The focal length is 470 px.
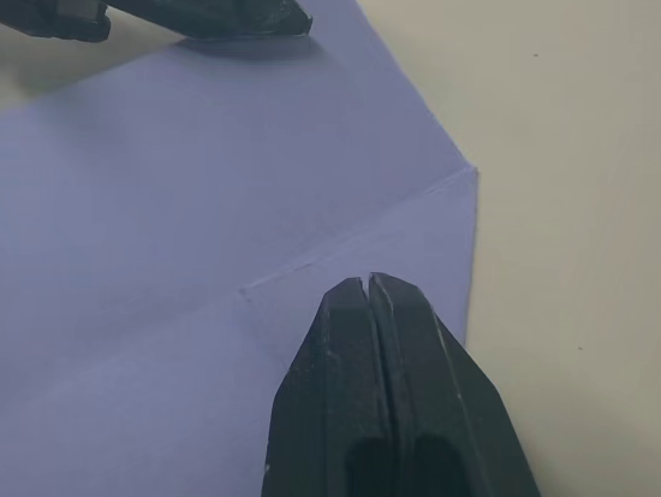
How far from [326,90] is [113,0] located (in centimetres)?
6.6

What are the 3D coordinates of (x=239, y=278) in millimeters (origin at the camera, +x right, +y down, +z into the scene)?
(-22, 7, 115)

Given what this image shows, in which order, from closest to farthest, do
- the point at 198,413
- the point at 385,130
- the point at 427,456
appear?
1. the point at 427,456
2. the point at 198,413
3. the point at 385,130

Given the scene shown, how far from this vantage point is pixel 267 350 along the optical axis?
10.4 cm

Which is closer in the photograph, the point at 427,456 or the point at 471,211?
the point at 427,456

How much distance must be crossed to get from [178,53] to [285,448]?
135 mm

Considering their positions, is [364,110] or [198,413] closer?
[198,413]

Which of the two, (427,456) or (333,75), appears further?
(333,75)

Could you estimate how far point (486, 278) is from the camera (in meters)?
0.11

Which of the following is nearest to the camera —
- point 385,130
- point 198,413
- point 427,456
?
point 427,456

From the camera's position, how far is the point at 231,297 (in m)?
0.11

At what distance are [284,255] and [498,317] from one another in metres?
0.05

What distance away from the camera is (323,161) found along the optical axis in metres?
0.13

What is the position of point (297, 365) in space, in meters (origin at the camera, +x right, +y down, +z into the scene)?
(-0.005, 0.017, 0.071)

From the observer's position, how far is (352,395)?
6.2 cm

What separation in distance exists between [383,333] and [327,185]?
0.213ft

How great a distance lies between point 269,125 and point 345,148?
0.02 meters

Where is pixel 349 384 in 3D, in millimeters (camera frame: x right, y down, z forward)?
(2, 18, 63)

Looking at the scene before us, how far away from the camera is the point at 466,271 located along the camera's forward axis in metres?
0.11

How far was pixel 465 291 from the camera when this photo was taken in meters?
0.11

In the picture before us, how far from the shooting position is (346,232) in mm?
120

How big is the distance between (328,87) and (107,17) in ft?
0.26

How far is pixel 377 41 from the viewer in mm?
149
